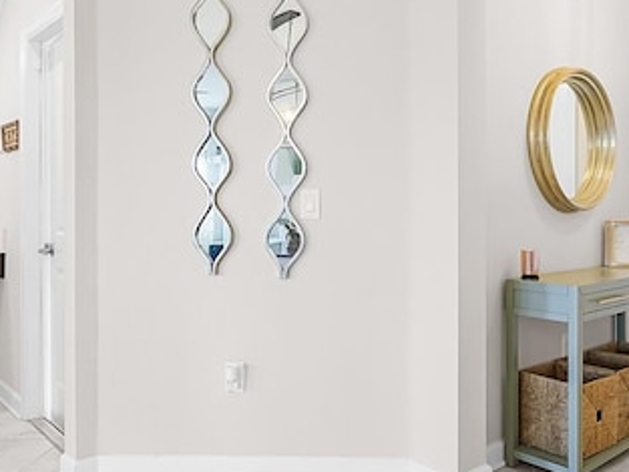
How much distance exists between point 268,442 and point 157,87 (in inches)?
60.0

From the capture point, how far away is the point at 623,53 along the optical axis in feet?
11.2

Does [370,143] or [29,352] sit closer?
[370,143]

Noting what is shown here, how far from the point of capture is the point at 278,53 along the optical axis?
2.59 metres

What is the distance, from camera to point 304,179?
2589 millimetres

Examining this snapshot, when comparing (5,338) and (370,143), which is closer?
(370,143)

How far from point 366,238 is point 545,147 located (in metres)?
1.07

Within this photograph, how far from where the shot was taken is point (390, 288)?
2.58 metres

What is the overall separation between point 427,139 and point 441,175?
0.16m

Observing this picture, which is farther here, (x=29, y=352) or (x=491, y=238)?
(x=29, y=352)

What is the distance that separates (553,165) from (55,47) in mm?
2673

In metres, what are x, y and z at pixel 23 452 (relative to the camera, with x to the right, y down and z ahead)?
(-1.33, 1.01, 3.18)

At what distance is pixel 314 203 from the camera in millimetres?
2592

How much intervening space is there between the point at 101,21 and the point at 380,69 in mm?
1156

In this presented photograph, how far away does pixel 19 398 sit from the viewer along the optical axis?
378cm

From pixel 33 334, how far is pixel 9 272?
0.47 metres

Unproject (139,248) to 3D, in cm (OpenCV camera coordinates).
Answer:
(-70, 5, 271)

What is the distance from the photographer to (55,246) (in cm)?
359

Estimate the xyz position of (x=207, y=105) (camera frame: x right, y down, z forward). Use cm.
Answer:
(-42, -53, 263)

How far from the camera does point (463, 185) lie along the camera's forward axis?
2368mm

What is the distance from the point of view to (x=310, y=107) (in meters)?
2.58
